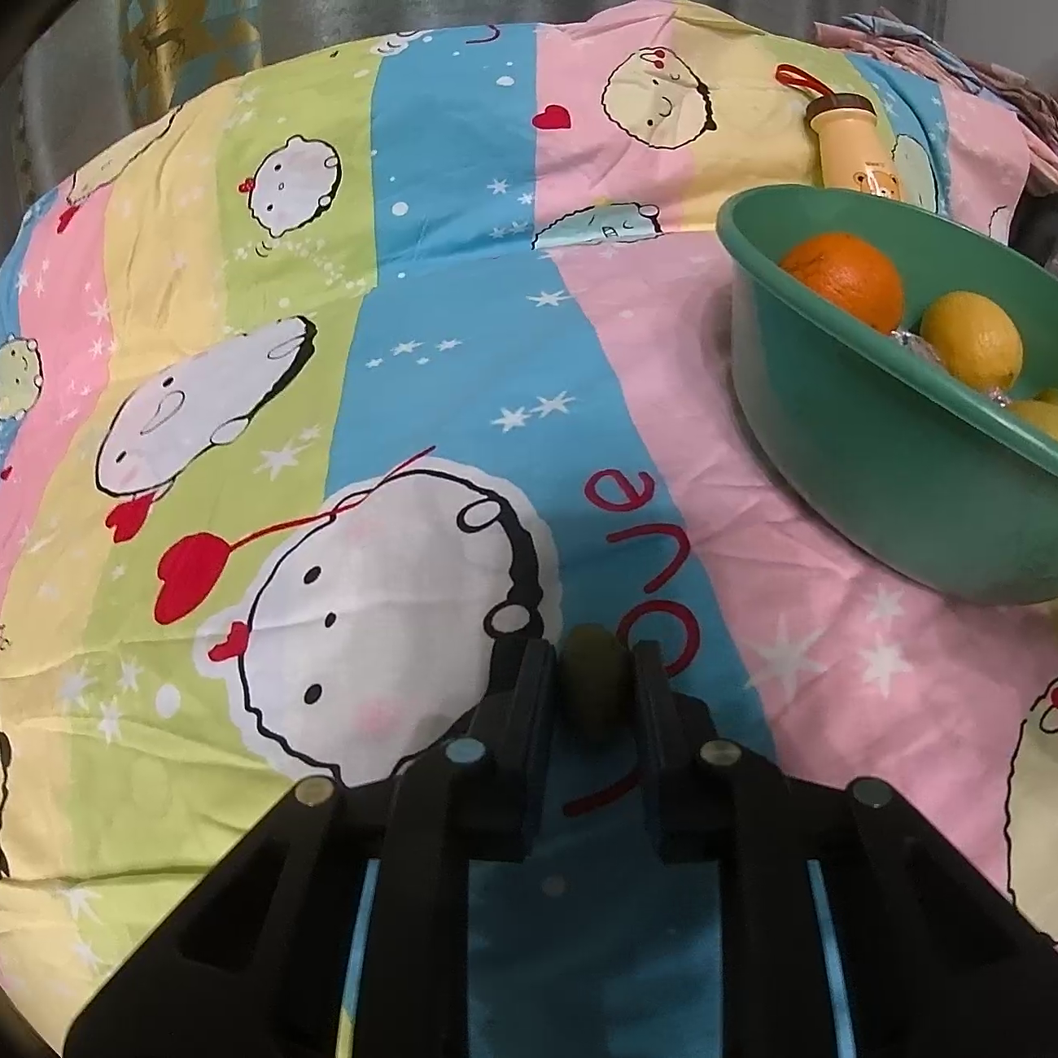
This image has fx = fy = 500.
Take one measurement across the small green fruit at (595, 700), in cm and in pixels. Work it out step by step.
Real span ~ 2.9 cm
Opposite edges: (595, 624), (595, 742)
Apparent span = 742 - 624 = 118 px
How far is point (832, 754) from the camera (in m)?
0.108
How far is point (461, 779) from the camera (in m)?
0.072
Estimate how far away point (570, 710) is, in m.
0.112
